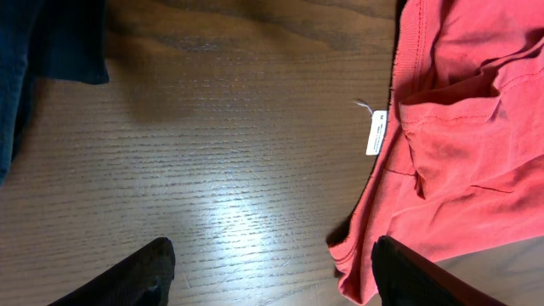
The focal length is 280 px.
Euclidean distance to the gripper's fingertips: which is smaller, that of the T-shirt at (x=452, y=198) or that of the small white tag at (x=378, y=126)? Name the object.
the small white tag
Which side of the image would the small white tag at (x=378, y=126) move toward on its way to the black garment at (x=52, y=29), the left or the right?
left
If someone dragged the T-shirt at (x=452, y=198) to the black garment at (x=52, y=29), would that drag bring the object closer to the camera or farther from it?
closer
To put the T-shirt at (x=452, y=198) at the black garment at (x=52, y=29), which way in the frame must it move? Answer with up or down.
up
